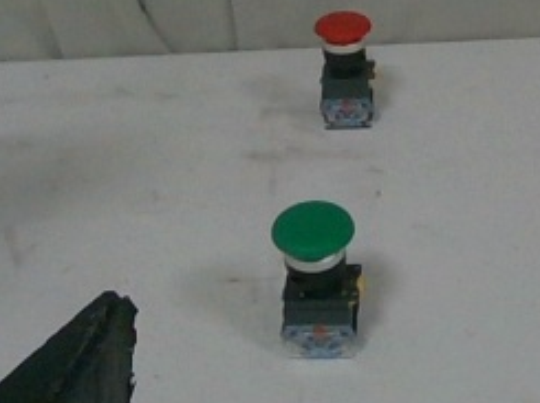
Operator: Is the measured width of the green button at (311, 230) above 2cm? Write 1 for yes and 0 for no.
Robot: 1
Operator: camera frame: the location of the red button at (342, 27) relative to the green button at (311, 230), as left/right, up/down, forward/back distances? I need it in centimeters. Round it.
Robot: 1cm right, 11cm up, 18cm forward
